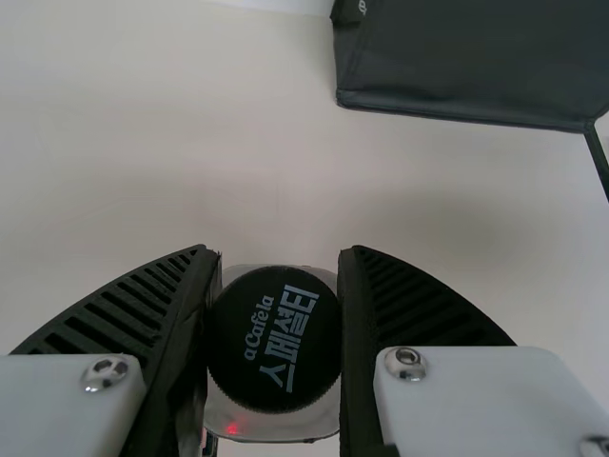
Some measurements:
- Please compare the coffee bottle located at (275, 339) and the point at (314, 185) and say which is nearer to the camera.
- For the coffee bottle located at (275, 339) versus the point at (314, 185), closer to the camera is the coffee bottle located at (275, 339).
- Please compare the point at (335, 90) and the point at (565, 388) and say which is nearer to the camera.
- For the point at (335, 90) versus the point at (565, 388), closer to the camera is the point at (565, 388).
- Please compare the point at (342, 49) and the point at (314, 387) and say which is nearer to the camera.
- For the point at (342, 49) versus the point at (314, 387), closer to the camera is the point at (314, 387).
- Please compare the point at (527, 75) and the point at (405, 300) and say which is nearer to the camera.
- For the point at (527, 75) versus the point at (405, 300), closer to the camera is the point at (405, 300).
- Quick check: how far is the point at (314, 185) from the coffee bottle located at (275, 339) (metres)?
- The direct distance between the point at (314, 185) and the coffee bottle located at (275, 339) works out to 0.247 meters.
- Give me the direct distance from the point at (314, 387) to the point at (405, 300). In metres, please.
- The actual distance between the point at (314, 387) and the point at (405, 300) is close to 0.033 meters.
